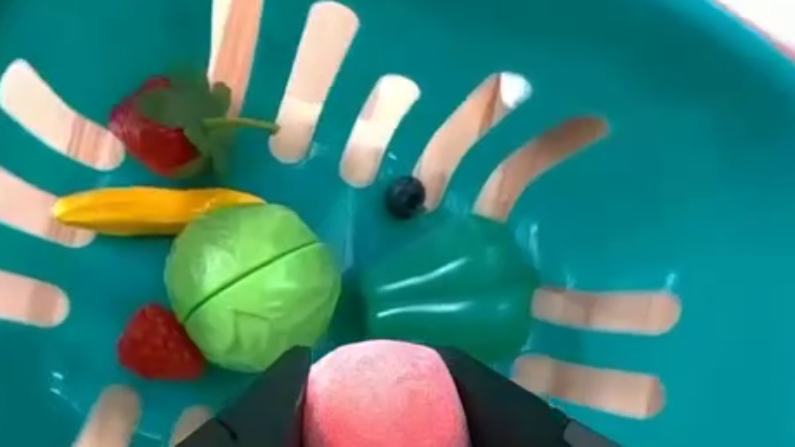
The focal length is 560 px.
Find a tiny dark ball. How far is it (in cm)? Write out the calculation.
Pixel: (406, 194)
Opposite edges: (404, 175), (404, 219)
Span in pixels = 219 - 175 = 44 px
Physical span: about 1.5 cm
Depth = focal length * physical span / span in pixels = 560 * 1.5 / 44 = 19.1 cm
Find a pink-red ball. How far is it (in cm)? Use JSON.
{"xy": [383, 439], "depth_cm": 7.8}
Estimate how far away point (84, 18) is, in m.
0.14
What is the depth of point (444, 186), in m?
0.20
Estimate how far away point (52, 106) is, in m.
0.16
